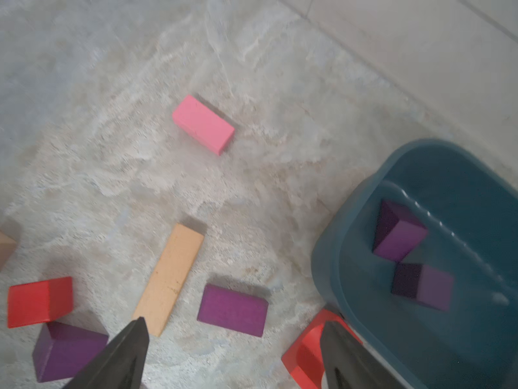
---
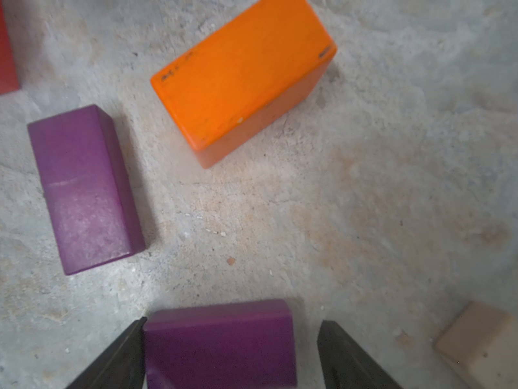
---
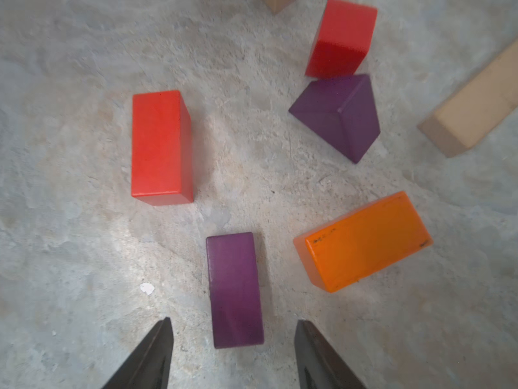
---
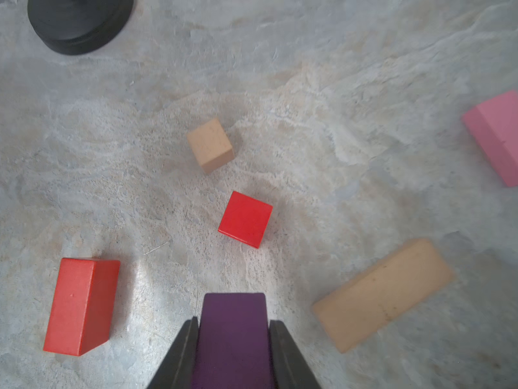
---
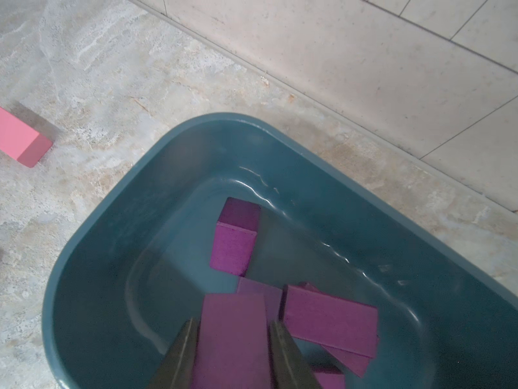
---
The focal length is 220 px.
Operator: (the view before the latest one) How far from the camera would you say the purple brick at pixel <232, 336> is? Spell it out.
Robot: Seven centimetres.
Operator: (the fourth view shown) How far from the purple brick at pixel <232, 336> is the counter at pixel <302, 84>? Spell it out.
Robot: Nineteen centimetres.
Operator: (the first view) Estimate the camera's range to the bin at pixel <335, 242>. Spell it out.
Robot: Sixteen centimetres.
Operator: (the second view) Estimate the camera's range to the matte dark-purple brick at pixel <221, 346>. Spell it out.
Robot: Eight centimetres.
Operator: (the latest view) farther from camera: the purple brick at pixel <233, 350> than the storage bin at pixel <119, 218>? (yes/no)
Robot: No.
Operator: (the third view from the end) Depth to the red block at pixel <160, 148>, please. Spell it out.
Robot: Twelve centimetres.
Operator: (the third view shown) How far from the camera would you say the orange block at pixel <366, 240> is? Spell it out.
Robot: Twelve centimetres.
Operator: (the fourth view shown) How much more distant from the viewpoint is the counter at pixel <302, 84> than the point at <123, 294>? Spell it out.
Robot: Four centimetres.
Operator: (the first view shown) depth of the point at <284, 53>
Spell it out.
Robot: Twenty-seven centimetres.
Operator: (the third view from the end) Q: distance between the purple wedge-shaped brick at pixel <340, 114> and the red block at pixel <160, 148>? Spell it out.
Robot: Eleven centimetres.
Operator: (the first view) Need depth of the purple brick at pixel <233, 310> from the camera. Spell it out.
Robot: Nineteen centimetres.
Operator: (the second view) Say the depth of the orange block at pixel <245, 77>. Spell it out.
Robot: Seven centimetres.
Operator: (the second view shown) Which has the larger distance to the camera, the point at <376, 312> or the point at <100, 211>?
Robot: The point at <376, 312>.
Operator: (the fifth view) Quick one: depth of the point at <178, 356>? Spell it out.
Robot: Six centimetres.
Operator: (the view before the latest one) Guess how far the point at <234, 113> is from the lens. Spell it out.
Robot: Twenty centimetres.
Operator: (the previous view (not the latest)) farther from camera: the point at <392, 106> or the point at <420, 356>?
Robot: The point at <392, 106>.
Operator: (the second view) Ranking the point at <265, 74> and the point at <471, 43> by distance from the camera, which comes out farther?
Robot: The point at <471, 43>.
